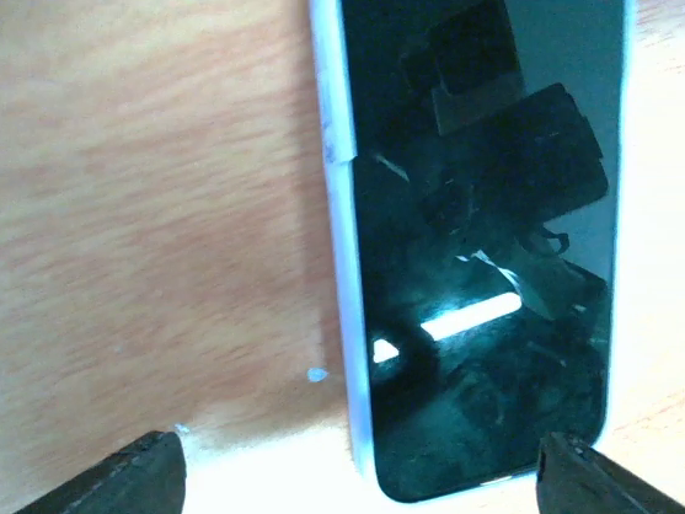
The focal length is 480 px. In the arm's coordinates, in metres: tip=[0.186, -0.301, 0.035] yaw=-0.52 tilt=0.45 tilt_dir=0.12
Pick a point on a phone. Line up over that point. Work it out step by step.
Phone: pixel (472, 110)
Going straight down, the gripper lands at: (321, 405)
Offset right in the image ~ 0.032 m
Offset up in the image ~ 0.070 m
Image right, in the arm's axes = (cos(yaw), sin(yaw)) = (cos(-0.52), sin(-0.52)) = (0.868, -0.497)
Image up, in the arm's axes = (-sin(yaw), cos(yaw)) = (0.497, 0.868)
Move = offset right * image right + offset up * image up = 0.032 * (0.868, -0.497) + 0.070 * (0.497, 0.868) = (0.063, 0.045) m
Target = tip + move = (0.186, -0.301) + (0.063, 0.045) = (0.249, -0.256) m
Length of the move = sqrt(0.063**2 + 0.045**2) = 0.077 m
Lined up to begin with (within 0.02 m)? 0.077 >= 0.02, so no
